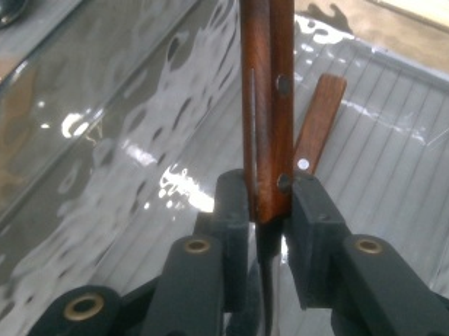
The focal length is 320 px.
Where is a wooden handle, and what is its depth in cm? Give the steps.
Position in the image: (327, 99)
Endpoints: (304, 118), (330, 127)
Size in pixels = sqrt((330 - 304)^2 + (127 - 118)^2) = 28 px
True size: about 1.5 cm
Depth = focal length * true size / size in pixels = 320 * 1.5 / 28 = 17.1 cm
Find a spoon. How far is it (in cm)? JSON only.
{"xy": [6, 13], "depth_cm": 20.7}
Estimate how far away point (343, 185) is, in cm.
17.6
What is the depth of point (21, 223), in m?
0.096
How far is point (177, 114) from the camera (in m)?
0.152
